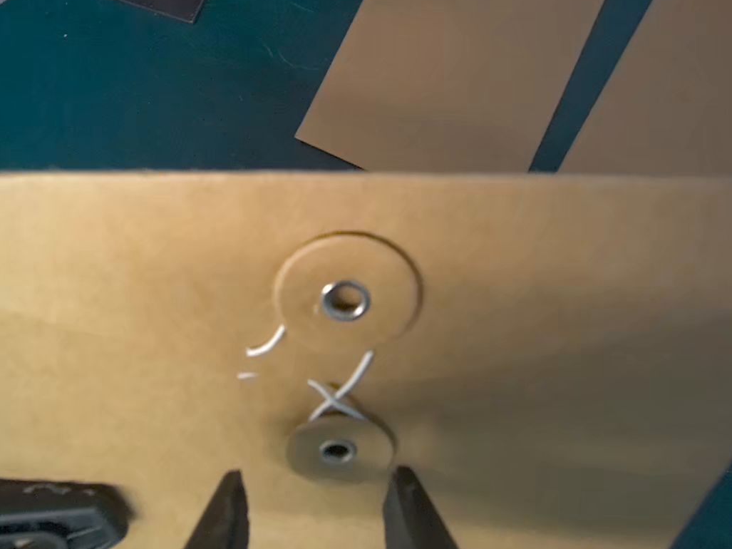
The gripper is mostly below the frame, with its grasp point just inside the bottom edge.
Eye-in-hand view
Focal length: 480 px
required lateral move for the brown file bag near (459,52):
right
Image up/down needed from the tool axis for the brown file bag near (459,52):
up
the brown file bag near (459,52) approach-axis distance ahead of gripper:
0.324 m
